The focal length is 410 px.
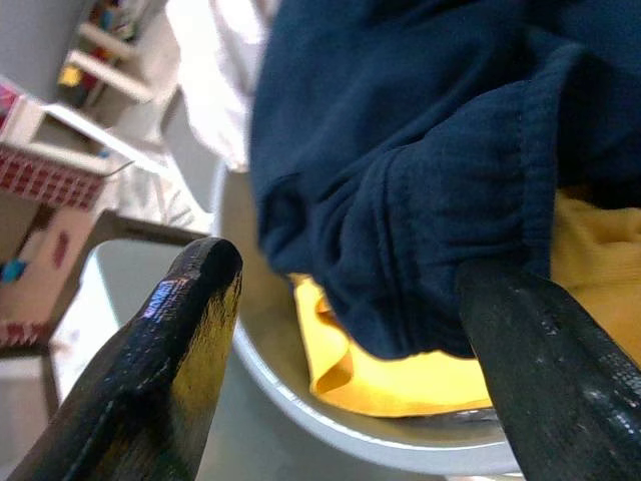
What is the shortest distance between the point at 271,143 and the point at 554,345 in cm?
17.0

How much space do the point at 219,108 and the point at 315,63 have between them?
10.8cm

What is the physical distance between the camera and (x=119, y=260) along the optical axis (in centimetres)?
35.6

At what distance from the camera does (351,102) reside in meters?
0.151

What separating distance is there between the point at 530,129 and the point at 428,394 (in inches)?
6.84

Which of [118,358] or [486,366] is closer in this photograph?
[118,358]

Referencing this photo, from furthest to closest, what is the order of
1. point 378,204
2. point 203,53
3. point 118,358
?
point 203,53, point 378,204, point 118,358

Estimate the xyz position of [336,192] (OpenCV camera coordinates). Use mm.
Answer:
(5, -19, 160)

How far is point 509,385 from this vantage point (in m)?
0.076

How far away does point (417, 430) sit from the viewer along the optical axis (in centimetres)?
21.8

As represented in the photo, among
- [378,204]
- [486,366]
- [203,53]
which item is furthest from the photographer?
[203,53]

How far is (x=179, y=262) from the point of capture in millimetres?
84

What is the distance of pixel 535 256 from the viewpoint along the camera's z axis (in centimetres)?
9.7

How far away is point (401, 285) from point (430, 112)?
0.193ft

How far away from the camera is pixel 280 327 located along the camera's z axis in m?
0.309

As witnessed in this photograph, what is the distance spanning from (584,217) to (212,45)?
0.727 feet

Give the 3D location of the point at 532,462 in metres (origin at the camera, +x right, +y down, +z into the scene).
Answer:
(0.037, 0.039, 0.070)

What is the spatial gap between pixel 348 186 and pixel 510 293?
0.271 feet

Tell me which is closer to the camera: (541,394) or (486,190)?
(541,394)

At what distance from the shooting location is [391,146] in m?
0.141

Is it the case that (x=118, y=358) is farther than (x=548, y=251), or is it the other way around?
(x=548, y=251)

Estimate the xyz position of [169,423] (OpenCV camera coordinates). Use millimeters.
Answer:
(-23, 28, 61)

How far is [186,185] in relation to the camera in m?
0.724
